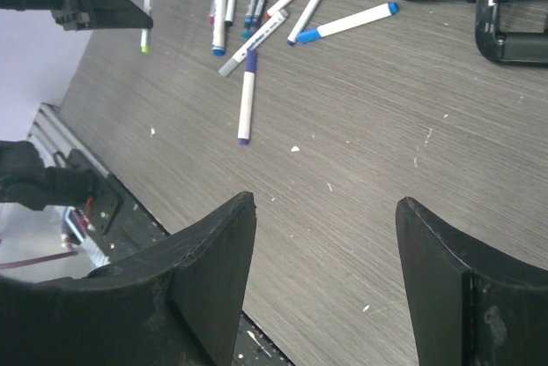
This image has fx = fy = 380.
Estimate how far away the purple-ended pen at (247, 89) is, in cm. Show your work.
Physical size ≈ 12.3 cm
Opposite edges: (243, 145), (251, 50)
Size in the image = √((251 − 243)² + (145 − 50)²) = 95 px
Depth = focal length × physical size ÷ size in the image = 380 × 12.3 ÷ 95 = 49.2 cm
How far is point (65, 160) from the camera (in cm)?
69.7
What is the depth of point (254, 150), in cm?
46.7
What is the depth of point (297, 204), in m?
0.42
